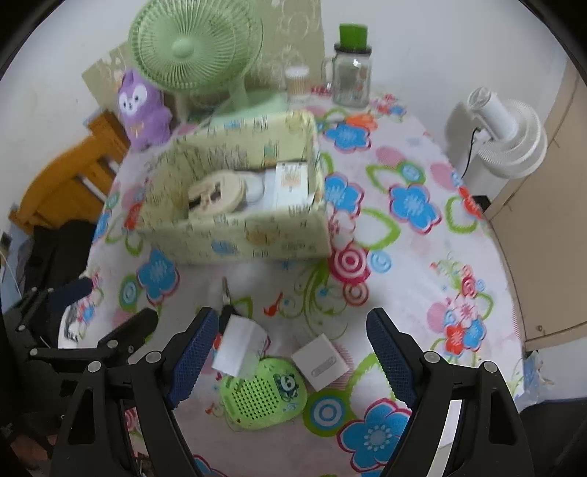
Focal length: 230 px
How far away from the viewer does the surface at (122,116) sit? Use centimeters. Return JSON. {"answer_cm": 35.4}
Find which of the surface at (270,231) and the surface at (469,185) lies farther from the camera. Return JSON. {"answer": "surface at (469,185)"}
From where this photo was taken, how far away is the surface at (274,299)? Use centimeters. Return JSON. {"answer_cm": 25.4}
